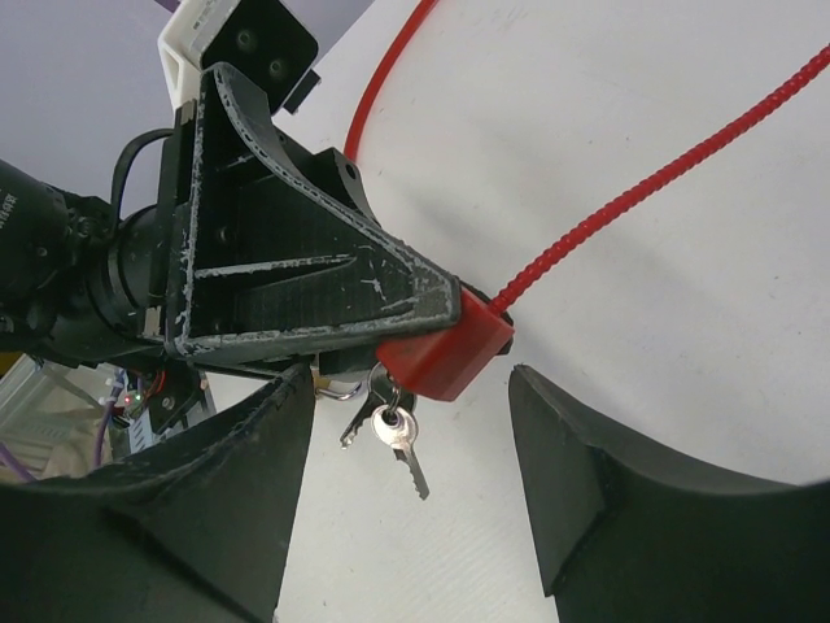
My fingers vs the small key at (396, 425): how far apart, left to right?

5mm left

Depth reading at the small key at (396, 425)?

151mm

